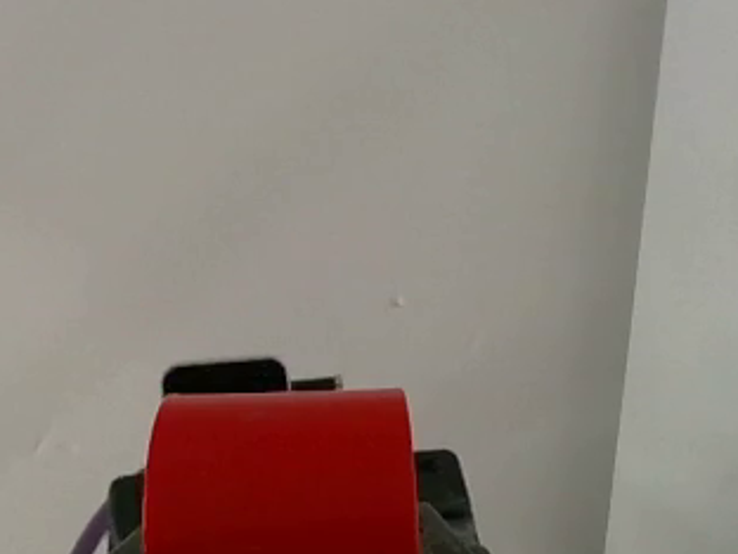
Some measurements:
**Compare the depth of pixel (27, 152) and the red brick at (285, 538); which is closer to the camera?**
the red brick at (285, 538)

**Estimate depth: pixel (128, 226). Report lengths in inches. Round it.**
around 29 in

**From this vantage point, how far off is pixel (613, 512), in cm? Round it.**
around 66 cm

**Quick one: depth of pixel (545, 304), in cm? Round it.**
around 74 cm

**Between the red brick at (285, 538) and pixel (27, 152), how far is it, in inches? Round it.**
around 27 in

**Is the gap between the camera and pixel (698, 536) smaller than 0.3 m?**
nope

